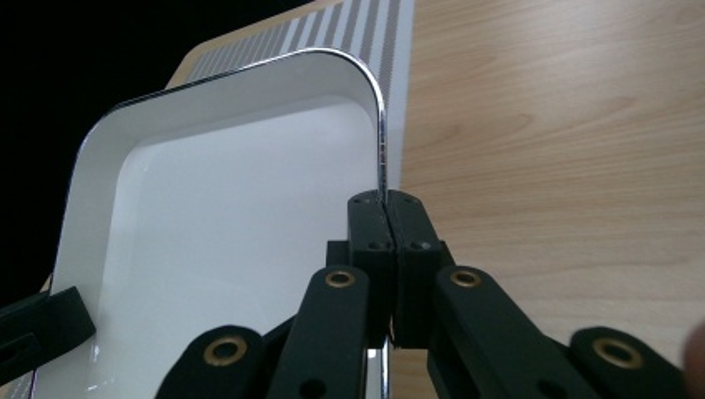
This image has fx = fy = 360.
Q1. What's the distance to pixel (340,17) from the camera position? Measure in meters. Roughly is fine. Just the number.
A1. 0.38

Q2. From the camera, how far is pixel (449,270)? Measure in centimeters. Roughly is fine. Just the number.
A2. 7

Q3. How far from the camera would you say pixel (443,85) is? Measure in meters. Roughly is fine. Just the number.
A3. 0.26

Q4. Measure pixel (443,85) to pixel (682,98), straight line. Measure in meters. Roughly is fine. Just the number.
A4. 0.13

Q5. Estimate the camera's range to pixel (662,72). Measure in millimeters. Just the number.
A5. 197

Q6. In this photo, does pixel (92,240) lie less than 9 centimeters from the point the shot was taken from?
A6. Nope

